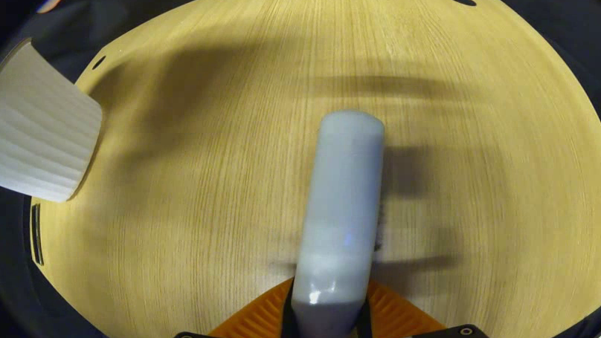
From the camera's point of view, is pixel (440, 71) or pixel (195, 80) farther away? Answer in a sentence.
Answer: Between pixel (195, 80) and pixel (440, 71), the more distant from the lens is pixel (195, 80).
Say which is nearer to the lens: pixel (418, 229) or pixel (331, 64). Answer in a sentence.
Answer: The nearer to the camera, of pixel (418, 229) and pixel (331, 64), is pixel (418, 229).
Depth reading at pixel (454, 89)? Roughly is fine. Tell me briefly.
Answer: The camera depth at pixel (454, 89) is 174 mm.
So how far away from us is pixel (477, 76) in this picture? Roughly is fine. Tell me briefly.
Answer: The z-distance from the camera to pixel (477, 76) is 175 mm.
